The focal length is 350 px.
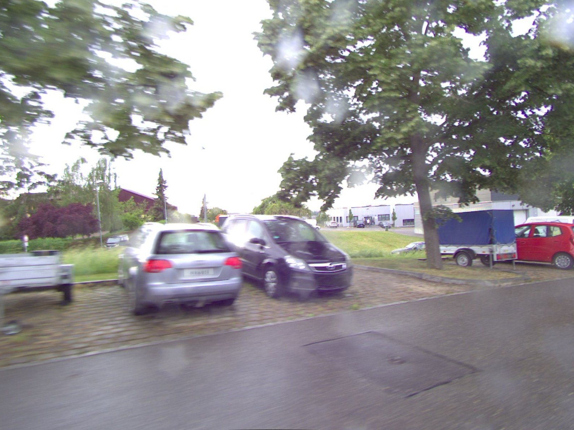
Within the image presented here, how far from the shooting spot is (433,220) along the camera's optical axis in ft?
42.5

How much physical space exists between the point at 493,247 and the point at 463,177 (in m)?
2.62

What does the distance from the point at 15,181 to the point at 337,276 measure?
45.1 m

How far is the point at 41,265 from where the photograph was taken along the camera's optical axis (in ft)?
16.6

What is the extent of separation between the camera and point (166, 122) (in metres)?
4.65

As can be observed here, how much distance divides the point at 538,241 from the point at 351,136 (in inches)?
307

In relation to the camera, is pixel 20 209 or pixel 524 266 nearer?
pixel 524 266

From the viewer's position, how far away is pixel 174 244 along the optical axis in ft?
17.0

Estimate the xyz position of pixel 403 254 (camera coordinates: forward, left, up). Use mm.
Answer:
(14312, -4668, -1536)

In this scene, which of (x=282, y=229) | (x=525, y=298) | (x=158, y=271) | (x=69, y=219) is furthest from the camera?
(x=69, y=219)

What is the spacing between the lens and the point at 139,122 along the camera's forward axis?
16.0 feet

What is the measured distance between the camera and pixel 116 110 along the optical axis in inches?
173

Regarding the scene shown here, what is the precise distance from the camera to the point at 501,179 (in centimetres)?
1058

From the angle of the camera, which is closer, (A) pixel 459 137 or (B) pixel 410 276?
(B) pixel 410 276

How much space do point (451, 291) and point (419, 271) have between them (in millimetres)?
2136

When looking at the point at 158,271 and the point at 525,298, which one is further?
the point at 525,298

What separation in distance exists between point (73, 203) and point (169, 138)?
127 feet

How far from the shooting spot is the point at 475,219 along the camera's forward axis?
11.7 meters

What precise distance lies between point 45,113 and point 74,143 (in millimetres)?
2304

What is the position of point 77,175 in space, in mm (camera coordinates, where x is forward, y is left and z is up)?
(45137, 27307, 4932)

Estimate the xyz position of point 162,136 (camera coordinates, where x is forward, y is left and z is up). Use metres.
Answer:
(5.93, 2.12, 1.28)

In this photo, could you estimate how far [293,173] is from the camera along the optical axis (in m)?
11.1

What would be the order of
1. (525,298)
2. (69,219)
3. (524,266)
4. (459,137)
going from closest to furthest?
(525,298), (459,137), (524,266), (69,219)
